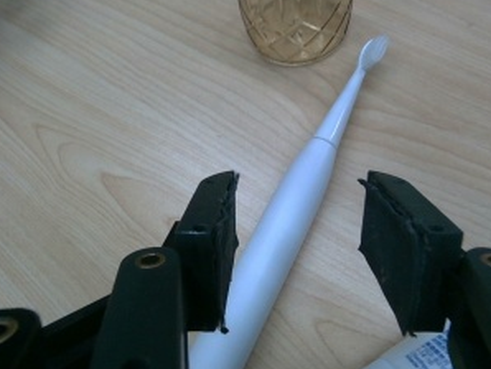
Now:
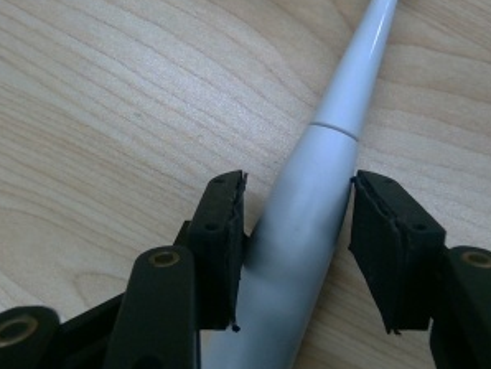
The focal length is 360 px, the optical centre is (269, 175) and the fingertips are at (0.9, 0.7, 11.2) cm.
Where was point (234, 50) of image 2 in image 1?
[277, 107]
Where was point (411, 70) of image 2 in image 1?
[373, 122]
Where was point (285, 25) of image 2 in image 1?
[305, 97]
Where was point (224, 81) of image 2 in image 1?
[269, 123]
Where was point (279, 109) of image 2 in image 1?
[299, 139]
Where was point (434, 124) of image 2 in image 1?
[385, 150]
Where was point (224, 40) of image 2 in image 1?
[272, 102]
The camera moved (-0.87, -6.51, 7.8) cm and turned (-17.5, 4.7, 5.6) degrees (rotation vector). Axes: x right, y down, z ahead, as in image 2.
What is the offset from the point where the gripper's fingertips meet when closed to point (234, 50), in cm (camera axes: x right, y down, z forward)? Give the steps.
Match in image 1: (277, 107)
Lens distortion: small
Without the rotation = (277, 107) rotated by (17.5, -4.7, -5.6) degrees = (233, -17)
Shift in y = -17 − 50 = -67 px
Pixels from centre = -17 − 175 = -192 px
Depth = (focal length × move down − pixels from centre × move ahead) ÷ shift = (360 × (-6.51) − (-192) × 7.8) ÷ (-67) = (-2343.6 − (-1497.6)) ÷ (-67) = -846 ÷ (-67) = 12.6 cm
Right of the camera = (x − centre x) × depth ÷ focal length = (234 − 269) × 12.6 ÷ 360 = -1.2 cm
Down from the camera = (y − centre y) × depth ÷ focal length = (50 − 175) × 12.6 ÷ 360 = -4.4 cm
Offset = (right, down, depth) − fingertips = (-1.2, -4.4, 12.6) − (0.9, 0.7, 11.2) = (-2.1, -5.1, 1.4) cm
Would the fingertips close on that exact spot? no
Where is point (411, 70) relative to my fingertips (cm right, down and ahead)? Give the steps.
Match in image 1: (373, 122)
Lens distortion: small
Without the rotation = (373, 122) rotated by (17.5, -4.7, -5.6) degrees = (339, -7)
Shift in y = -7 − 70 = -77 px
Pixels from centre = -7 − 175 = -182 px
Depth = (focal length × move down − pixels from centre × move ahead) ÷ shift = (360 × (-6.51) − (-182) × 7.8) ÷ (-77) = (-2343.6 − (-1419.6)) ÷ (-77) = -924 ÷ (-77) = 12.0 cm
Right of the camera = (x − centre x) × depth ÷ focal length = (411 − 269) × 12.0 ÷ 360 = 4.7 cm
Down from the camera = (y − centre y) × depth ÷ focal length = (70 − 175) × 12.0 ÷ 360 = -3.5 cm
Offset = (right, down, depth) − fingertips = (4.7, -3.5, 12.0) − (0.9, 0.7, 11.2) = (3.8, -4.2, 0.8) cm
Would the fingertips close on that exact spot? no
